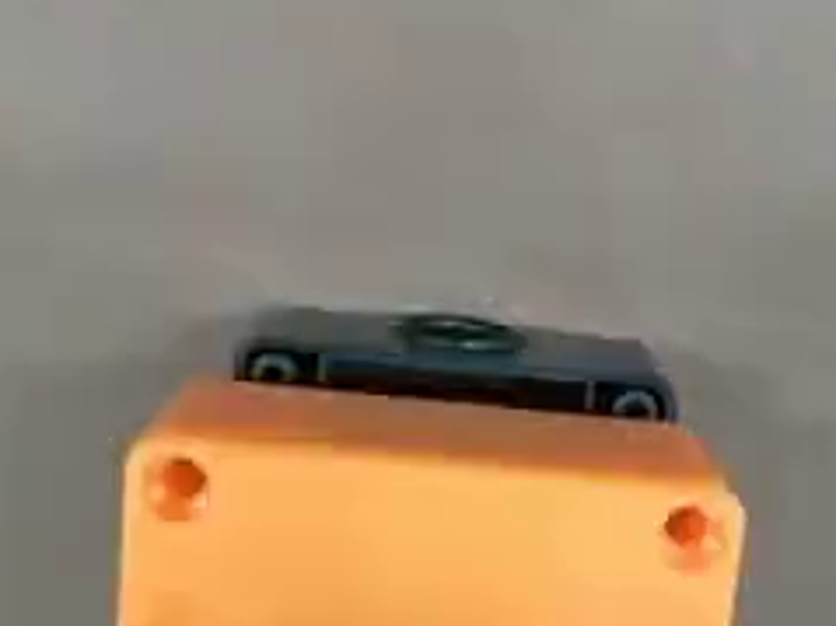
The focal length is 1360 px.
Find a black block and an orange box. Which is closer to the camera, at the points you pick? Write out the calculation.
Black block: at (348, 347), depth ≈ 21.3 cm
Orange box: at (229, 578), depth ≈ 16.7 cm
Compare the depths: 16.7 < 21.3
Closer: orange box
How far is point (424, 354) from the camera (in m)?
0.21
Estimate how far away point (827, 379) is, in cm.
24.4
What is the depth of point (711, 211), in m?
0.24
